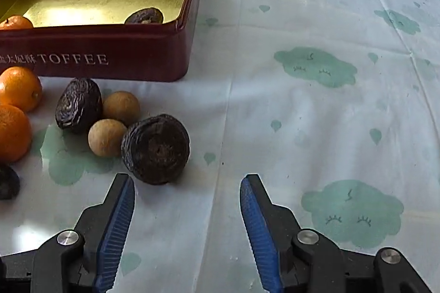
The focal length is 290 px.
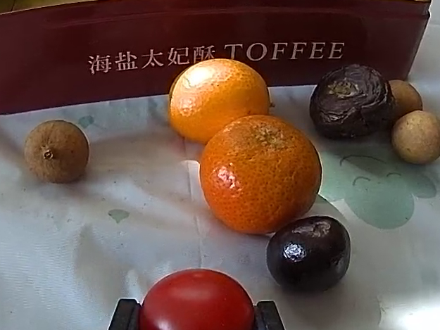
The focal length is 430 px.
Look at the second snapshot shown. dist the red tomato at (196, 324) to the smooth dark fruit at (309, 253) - 43 millimeters
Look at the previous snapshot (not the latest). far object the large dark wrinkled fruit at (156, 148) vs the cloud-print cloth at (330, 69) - The cloud-print cloth
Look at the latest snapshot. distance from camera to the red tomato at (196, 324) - 106 millimeters
